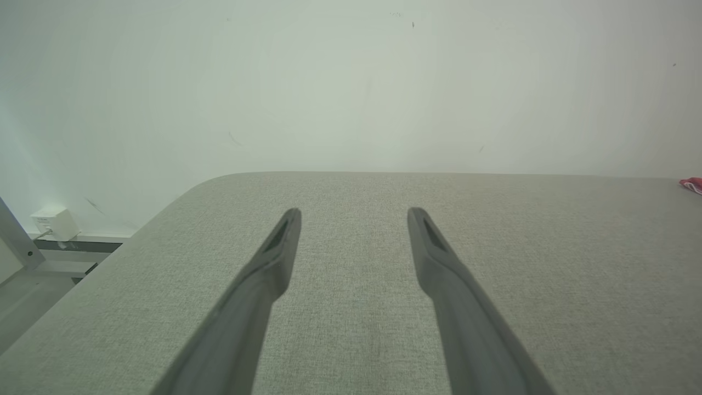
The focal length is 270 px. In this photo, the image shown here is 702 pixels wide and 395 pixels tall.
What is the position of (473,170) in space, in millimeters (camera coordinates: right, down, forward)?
(298, -97, 648)

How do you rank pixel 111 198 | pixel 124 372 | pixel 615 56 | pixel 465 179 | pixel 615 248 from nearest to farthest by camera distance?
pixel 124 372, pixel 615 248, pixel 465 179, pixel 615 56, pixel 111 198

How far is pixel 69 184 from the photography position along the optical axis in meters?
0.712

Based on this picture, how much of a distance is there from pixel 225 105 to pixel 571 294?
685mm

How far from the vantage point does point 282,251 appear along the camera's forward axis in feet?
0.281

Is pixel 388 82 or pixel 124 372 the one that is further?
pixel 388 82

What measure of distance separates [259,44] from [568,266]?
25.13 inches

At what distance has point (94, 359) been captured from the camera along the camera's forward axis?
0.200 metres

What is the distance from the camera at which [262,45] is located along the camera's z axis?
0.541 m

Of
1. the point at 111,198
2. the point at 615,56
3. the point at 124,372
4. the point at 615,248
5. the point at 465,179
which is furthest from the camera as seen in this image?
the point at 111,198

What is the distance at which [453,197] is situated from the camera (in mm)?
383

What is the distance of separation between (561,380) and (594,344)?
0.048 m

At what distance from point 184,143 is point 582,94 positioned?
36.36 inches

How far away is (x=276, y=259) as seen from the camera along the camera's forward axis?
0.082 meters

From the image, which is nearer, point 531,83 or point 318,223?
point 318,223

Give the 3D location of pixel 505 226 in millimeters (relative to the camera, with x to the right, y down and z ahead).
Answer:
(187, 20, 320)

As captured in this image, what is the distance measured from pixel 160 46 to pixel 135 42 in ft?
0.194

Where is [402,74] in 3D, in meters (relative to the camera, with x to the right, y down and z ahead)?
(0.106, -0.286, 0.556)

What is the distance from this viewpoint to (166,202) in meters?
0.718

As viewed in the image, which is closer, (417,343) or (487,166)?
(417,343)

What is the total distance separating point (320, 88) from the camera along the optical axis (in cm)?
57.5

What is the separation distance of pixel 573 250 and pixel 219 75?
0.692 meters

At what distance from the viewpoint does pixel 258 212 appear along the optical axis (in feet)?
1.206
